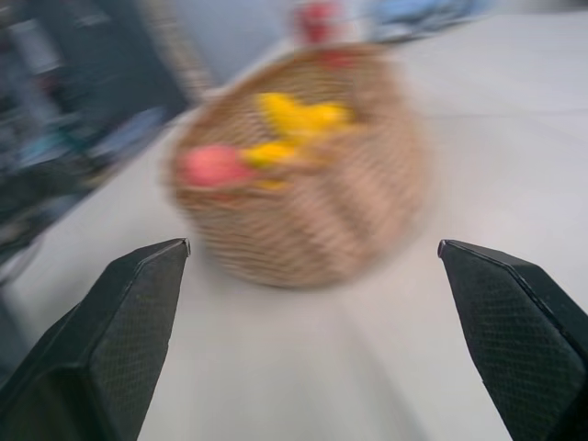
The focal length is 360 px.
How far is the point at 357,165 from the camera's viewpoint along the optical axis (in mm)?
221

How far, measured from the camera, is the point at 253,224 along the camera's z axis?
243 millimetres

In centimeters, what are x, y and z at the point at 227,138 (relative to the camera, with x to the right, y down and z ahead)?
(-6.5, -8.6, 38.2)

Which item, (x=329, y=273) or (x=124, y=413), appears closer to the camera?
(x=124, y=413)

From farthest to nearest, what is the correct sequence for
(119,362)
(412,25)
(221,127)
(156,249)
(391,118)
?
(412,25) > (221,127) > (391,118) > (156,249) > (119,362)

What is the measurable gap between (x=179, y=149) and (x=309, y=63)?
15.4 centimetres

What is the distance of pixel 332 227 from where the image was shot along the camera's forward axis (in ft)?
0.778

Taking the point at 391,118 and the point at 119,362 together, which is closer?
the point at 119,362

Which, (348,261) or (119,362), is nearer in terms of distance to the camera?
(119,362)

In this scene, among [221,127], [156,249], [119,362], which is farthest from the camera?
[221,127]

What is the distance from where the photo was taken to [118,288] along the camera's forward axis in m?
0.067

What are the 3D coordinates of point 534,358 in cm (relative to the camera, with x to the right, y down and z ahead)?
(4.4, 2.5, 6.4)

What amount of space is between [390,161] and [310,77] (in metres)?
0.178

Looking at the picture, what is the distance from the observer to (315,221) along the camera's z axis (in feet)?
0.764

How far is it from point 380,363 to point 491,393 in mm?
138

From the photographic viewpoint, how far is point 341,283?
0.826 feet

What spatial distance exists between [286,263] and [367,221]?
0.065m

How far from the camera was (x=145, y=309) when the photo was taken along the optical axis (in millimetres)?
73

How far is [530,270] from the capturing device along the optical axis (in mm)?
73

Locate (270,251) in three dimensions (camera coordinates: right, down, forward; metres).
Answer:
(-0.013, 0.022, 0.256)

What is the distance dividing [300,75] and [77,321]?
1.176 feet

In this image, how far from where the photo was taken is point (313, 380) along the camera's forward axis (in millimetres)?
217

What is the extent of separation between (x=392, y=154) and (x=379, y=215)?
0.041 metres
